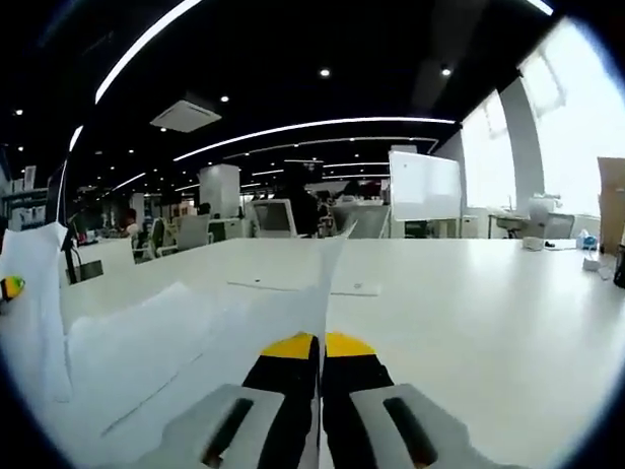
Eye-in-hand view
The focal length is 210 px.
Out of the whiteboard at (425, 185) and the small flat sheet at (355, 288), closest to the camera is the small flat sheet.
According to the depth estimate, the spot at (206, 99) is 8.3 feet from the camera.
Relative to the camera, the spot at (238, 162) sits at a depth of 18.2 feet.
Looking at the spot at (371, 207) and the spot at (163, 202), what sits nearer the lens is the spot at (371, 207).
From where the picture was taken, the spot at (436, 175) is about 5.7 feet away.
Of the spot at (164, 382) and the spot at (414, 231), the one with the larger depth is the spot at (414, 231).
